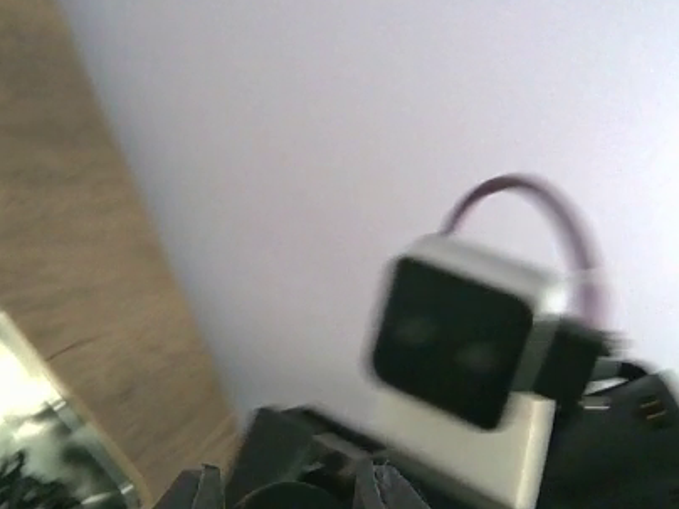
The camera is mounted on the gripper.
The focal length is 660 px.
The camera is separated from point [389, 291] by 18.4 cm.
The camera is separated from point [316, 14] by 70.2 cm.
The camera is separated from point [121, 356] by 56.3 cm.
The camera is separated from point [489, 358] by 17.5 cm.
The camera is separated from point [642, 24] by 64.9 cm.
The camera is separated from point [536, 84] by 67.1 cm.
